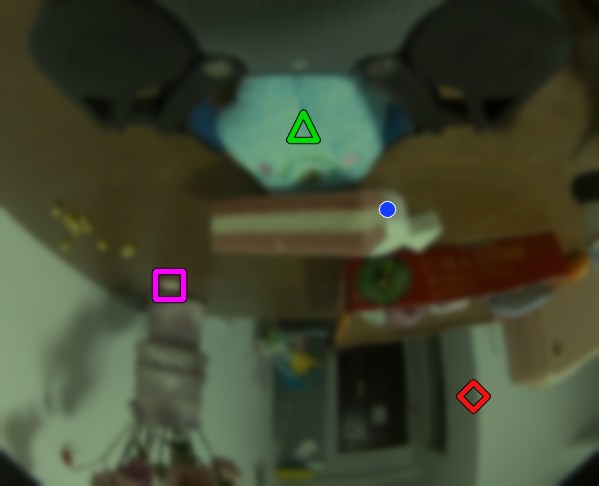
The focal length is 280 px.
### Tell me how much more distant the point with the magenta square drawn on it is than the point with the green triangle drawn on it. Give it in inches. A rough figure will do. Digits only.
11

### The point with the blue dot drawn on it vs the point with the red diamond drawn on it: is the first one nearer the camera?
Yes.

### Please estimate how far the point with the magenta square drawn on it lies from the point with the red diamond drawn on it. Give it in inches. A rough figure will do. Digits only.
117

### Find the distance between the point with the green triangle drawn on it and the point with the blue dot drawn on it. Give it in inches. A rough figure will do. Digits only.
5

